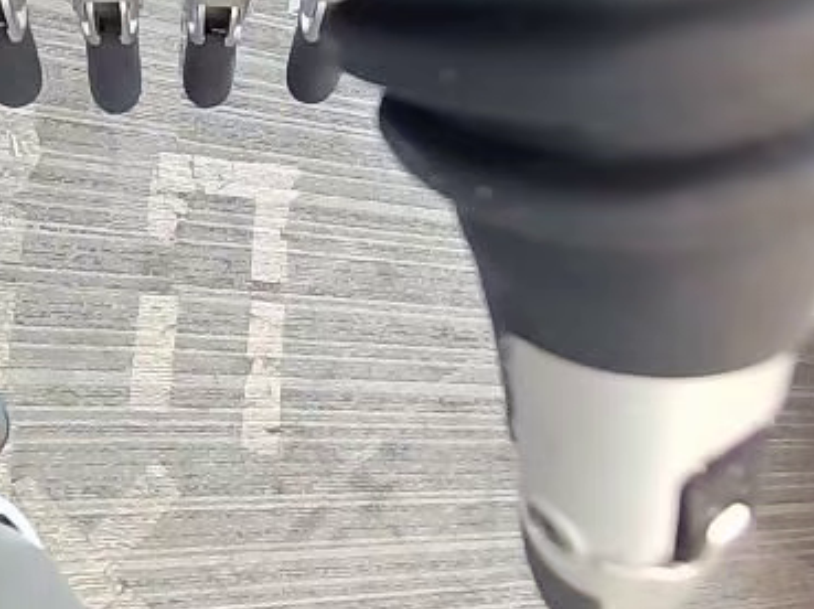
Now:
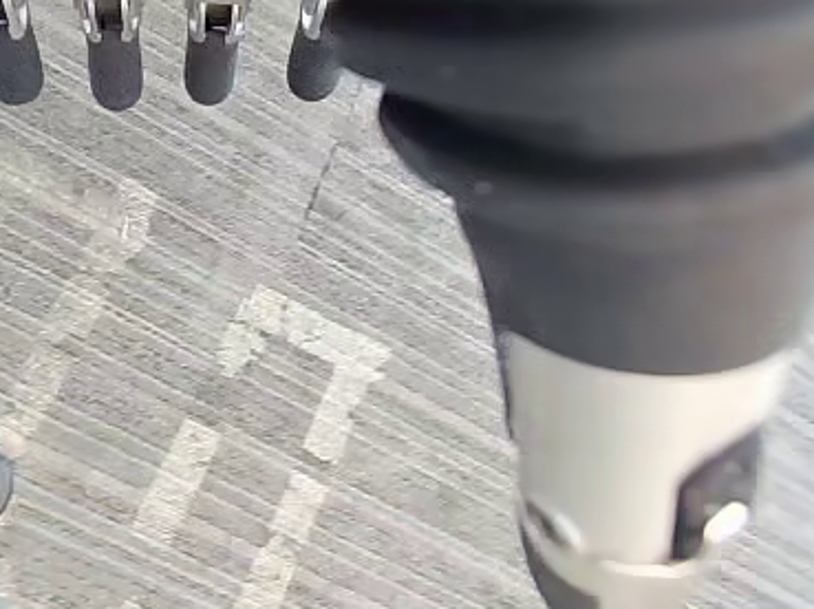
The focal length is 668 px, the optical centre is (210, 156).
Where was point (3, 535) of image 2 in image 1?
[17, 458]
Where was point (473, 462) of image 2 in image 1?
[397, 234]
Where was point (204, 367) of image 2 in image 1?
[139, 245]
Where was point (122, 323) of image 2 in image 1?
[49, 234]
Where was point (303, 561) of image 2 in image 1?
[285, 371]
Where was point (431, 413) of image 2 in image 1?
[353, 210]
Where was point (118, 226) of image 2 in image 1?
[7, 146]
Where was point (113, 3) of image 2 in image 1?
on the gripper
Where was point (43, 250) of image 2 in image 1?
out of view
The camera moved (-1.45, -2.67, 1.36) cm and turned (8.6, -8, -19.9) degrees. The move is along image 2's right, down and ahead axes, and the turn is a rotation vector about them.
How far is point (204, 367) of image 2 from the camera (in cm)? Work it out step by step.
Match in image 1: (139, 245)
Lens distortion: small
Without the rotation = (139, 245) rotated by (-8.6, 8, 19.9) degrees = (186, 333)
Shift in y = 333 - 367 = -34 px
Pixels from centre = 333 - 156 = 177 px
Depth = (focal length * move down - pixels from centre * move ahead) / shift = (668 * (-2.67) - 177 * 1.36) / (-34) = (-1783.56 - 240.72) / (-34) = -2024.28 / (-34) = 59.5 cm
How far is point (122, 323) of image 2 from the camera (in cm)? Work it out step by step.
Match in image 1: (49, 234)
Lens distortion: small
Without the rotation = (49, 234) rotated by (-8.6, 8, 19.9) degrees = (107, 289)
Shift in y = 289 - 323 = -34 px
Pixels from centre = 289 - 156 = 133 px
Depth = (focal length * move down - pixels from centre * move ahead) / shift = (668 * (-2.67) - 133 * 1.36) / (-34) = (-1783.56 - 180.88) / (-34) = -1964.44 / (-34) = 57.8 cm
